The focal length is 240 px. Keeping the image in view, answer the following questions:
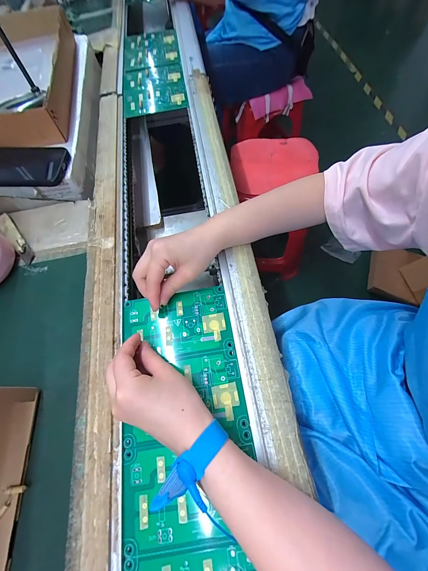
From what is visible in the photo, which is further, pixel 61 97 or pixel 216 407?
pixel 61 97

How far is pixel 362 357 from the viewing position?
410 millimetres

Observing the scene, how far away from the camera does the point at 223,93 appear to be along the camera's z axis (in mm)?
937

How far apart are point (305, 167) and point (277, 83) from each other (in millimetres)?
480

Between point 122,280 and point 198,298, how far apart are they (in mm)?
112

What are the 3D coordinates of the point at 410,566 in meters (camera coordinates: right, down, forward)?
(0.251, 0.358, 0.316)

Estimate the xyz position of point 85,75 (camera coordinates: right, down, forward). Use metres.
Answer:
(-0.259, -0.424, 0.477)

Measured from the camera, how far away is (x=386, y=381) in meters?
0.346

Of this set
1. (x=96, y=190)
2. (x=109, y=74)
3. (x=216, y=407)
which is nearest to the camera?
(x=216, y=407)

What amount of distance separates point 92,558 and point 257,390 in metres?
0.207

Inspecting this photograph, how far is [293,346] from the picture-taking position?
42.7 cm

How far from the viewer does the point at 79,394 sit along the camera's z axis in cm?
27.1

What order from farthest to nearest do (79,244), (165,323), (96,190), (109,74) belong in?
(109,74), (96,190), (79,244), (165,323)

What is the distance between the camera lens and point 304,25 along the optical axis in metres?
0.732

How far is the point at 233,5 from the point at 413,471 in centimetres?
120.6

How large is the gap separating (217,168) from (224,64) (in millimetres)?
655

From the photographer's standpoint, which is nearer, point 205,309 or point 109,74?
point 205,309

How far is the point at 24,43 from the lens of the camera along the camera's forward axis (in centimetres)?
50.1

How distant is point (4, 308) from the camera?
32.0 cm

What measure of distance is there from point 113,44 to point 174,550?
934mm

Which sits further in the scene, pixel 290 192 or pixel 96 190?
pixel 96 190

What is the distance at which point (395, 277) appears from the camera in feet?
3.068

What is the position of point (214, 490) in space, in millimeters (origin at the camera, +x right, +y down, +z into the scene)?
(0, 166, 198)
